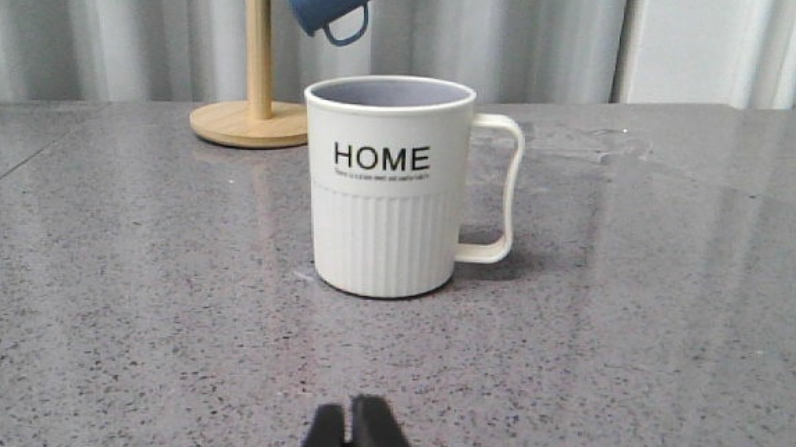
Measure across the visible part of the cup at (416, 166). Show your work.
True size: about 11.5 cm
Opposite edges: (412, 77), (423, 291)
Size in the image = sqrt((423 - 412)^2 + (291 - 77)^2) = 214 px
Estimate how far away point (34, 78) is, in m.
0.744
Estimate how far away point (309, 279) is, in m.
0.364
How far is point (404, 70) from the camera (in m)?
0.758
